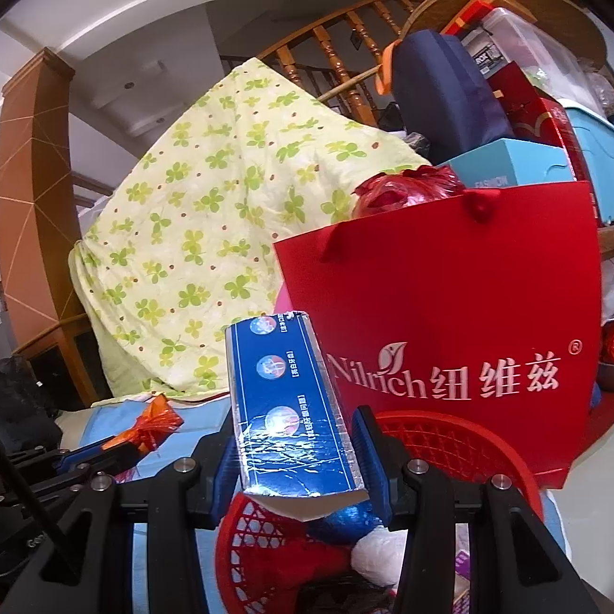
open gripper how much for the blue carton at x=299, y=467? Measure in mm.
Approx. 40 mm
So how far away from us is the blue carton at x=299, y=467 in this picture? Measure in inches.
Approx. 3.5 in
